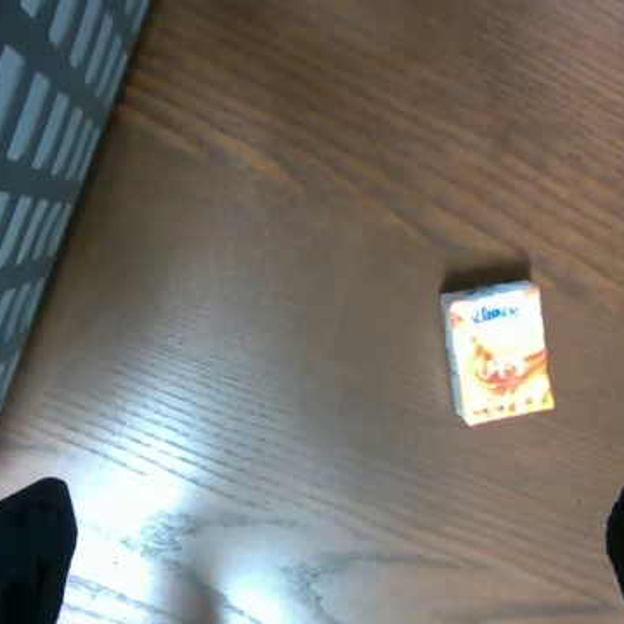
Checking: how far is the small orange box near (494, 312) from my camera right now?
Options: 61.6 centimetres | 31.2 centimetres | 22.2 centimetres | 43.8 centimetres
31.2 centimetres
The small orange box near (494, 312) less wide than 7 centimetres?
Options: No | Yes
Yes
